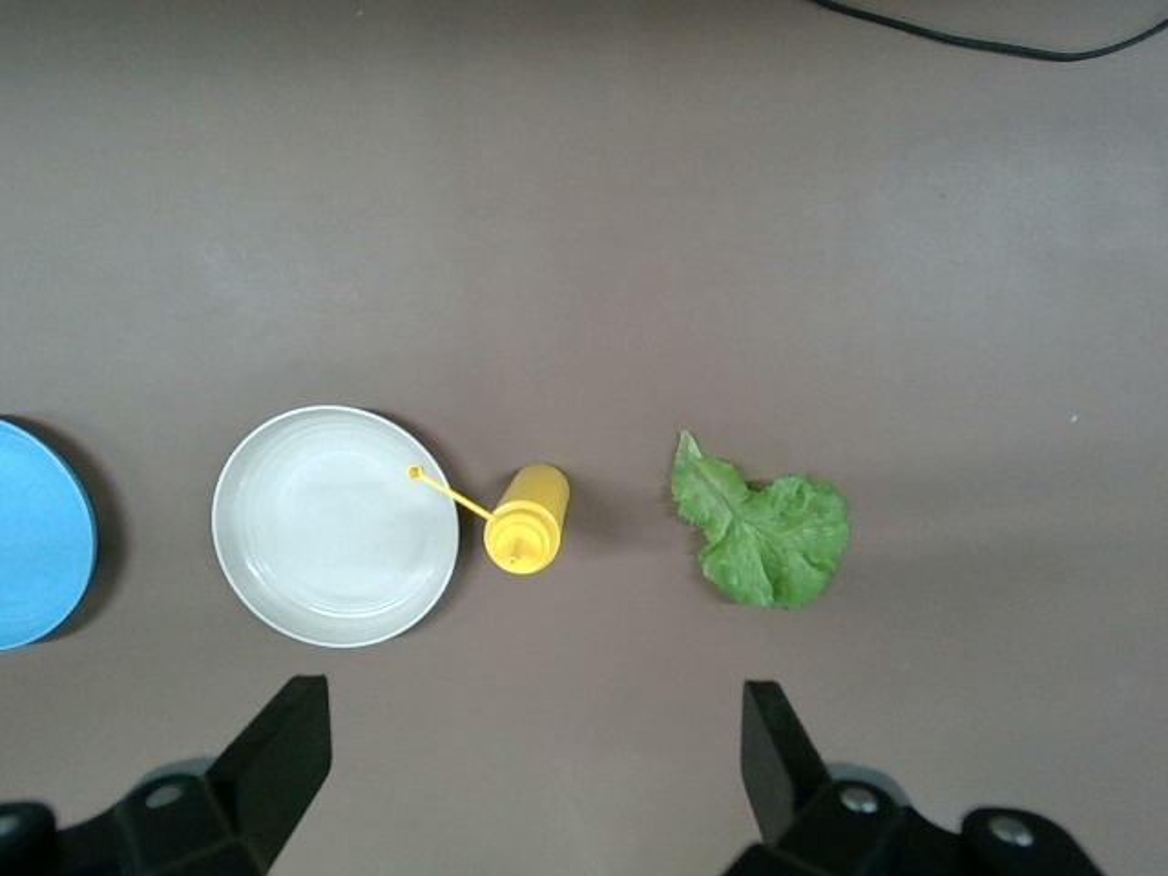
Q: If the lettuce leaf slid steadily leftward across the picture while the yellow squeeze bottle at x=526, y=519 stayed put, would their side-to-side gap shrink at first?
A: Yes.
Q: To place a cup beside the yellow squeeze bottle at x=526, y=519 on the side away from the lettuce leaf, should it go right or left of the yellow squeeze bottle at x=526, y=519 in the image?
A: Left.
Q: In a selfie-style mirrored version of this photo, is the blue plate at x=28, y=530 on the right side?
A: Yes.
